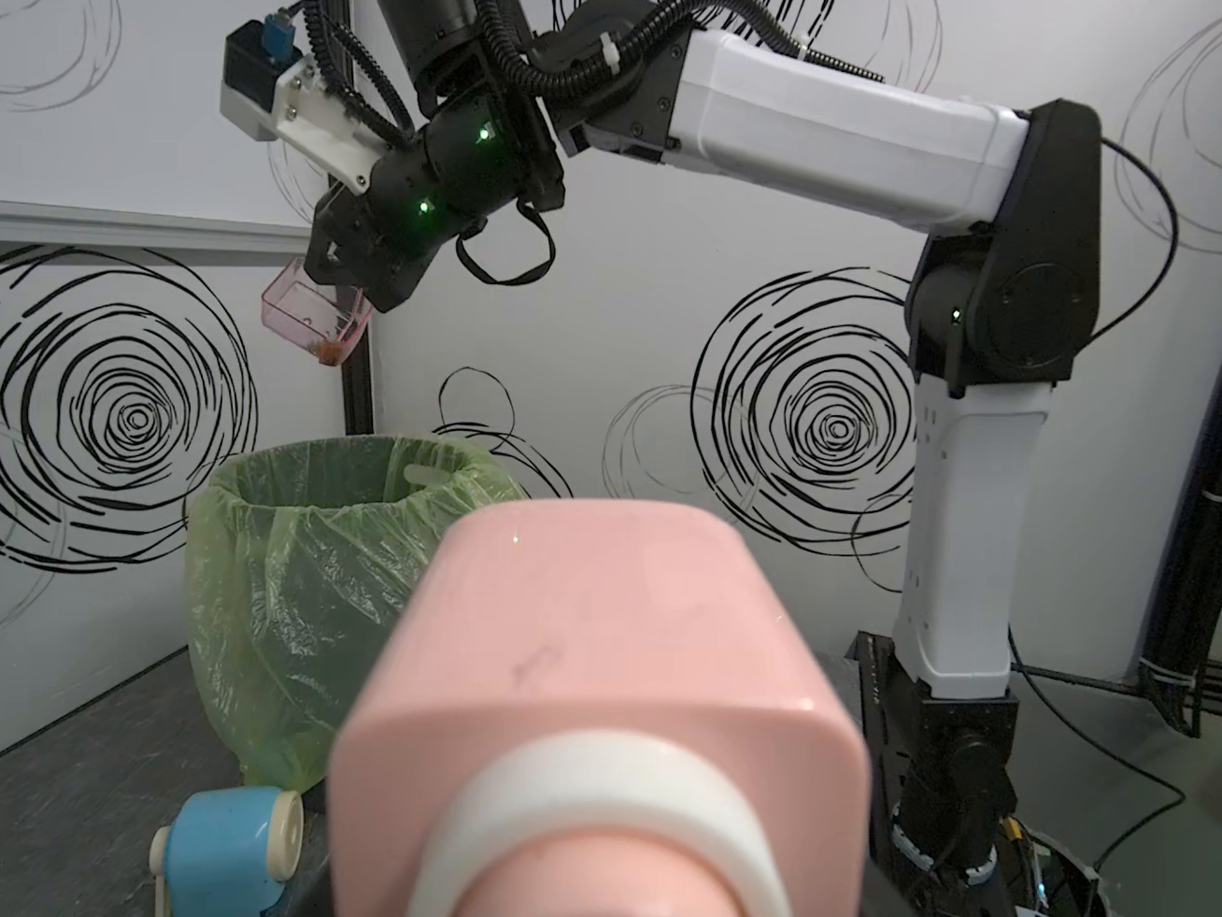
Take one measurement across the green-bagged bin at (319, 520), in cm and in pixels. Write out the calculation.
Physical span ≈ 26.1 cm
Opposite edges: (205, 710), (403, 437)
Apparent span = sqrt((403 - 205)^2 + (710 - 437)^2) = 337 px
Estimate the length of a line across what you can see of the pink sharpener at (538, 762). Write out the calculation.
Physical span ≈ 5.6 cm
Opposite edges: (332, 762), (867, 762)
Apparent span = 867 - 332 = 535 px
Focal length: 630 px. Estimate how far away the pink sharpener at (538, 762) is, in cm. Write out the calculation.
Depth = focal length * physical span / apparent span = 630 * 5.6 / 535 = 6.6 cm
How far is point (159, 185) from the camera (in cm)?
64.7
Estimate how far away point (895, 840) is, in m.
0.084
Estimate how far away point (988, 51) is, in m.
0.599
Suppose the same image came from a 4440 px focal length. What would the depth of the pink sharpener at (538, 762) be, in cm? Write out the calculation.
Depth = focal length * physical span / apparent span = 4440 * 5.6 / 535 = 46.5 cm
